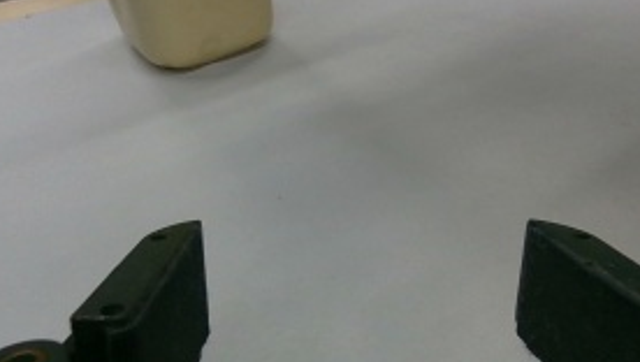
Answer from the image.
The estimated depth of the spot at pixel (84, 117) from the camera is 27.3 centimetres.
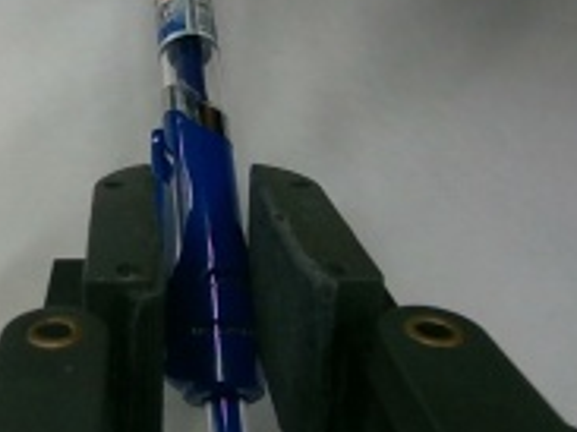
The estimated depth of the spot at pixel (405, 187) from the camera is 15.1 centimetres.
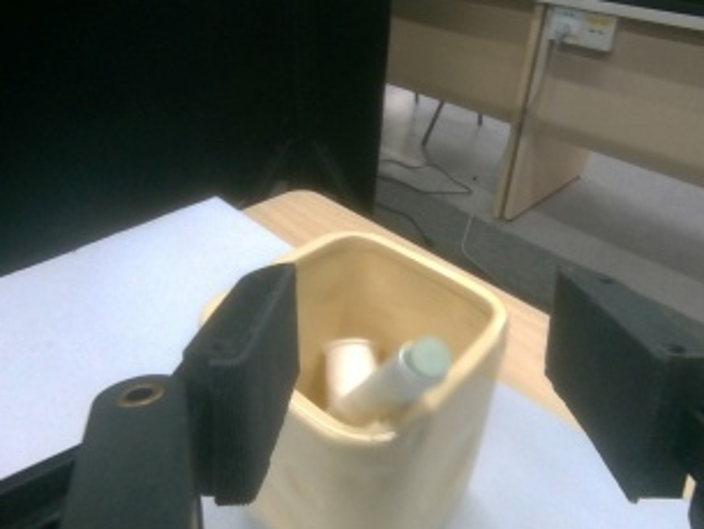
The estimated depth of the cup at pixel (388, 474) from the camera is 13.5 centimetres.
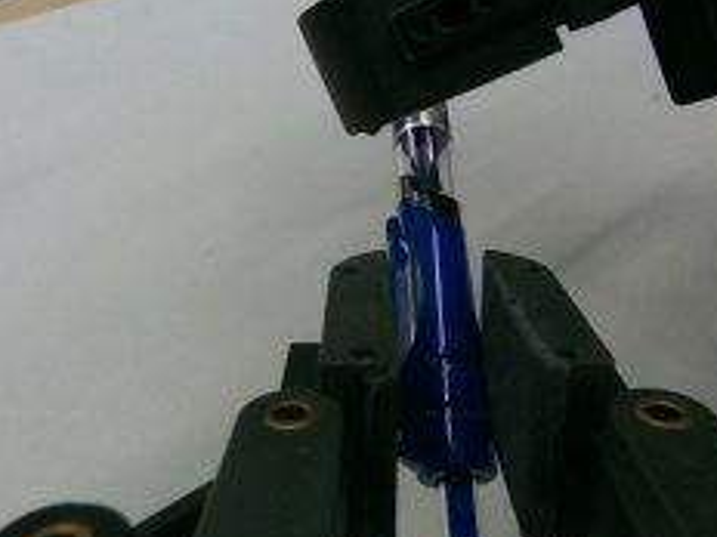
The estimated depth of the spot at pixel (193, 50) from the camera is 34.3 centimetres.
